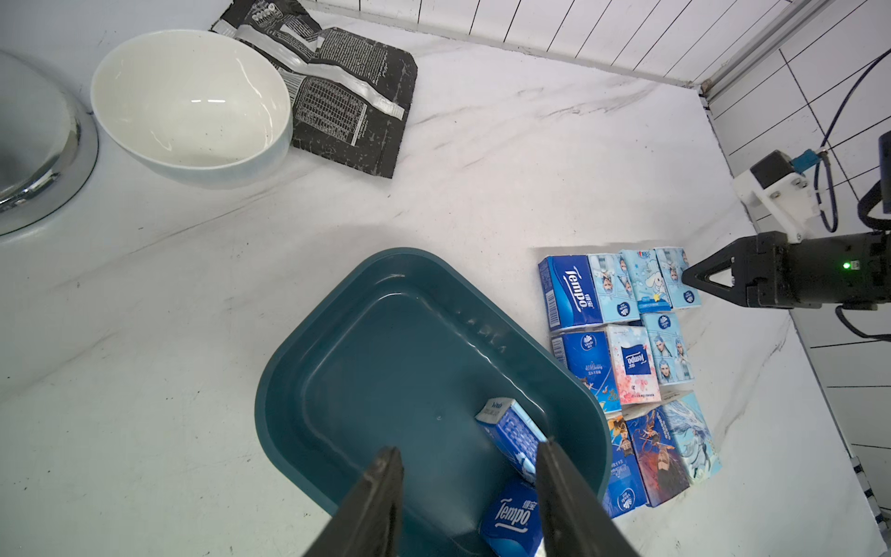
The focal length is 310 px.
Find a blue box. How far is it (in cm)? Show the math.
Position in the image: (564, 271)
Opposite edges: (563, 256), (576, 326)
Apparent size = √((576 − 563)² + (326 − 256)²) = 71 px
Actual size ≈ 7.0 cm
Depth = focal length × actual size ÷ apparent size = 310 × 7.0 ÷ 71 = 30.6 cm
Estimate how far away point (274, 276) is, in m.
0.263
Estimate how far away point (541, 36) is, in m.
0.472
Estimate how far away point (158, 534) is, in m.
0.200
